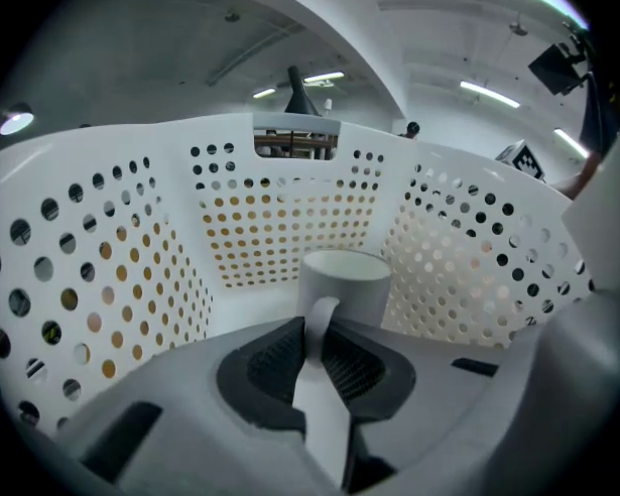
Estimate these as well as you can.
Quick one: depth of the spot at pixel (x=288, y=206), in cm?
14.6 cm
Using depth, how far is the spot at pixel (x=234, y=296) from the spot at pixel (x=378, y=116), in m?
5.318 m
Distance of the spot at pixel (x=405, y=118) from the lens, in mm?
2840 mm
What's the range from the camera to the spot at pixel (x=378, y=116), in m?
3.266 m
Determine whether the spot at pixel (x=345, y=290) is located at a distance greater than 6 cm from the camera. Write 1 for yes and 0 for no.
1
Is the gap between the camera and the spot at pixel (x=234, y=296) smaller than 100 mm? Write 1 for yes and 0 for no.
0
